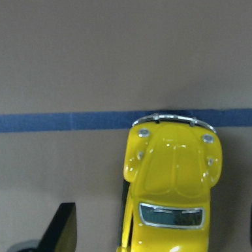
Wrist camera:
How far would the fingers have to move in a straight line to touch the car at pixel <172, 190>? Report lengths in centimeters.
3.5
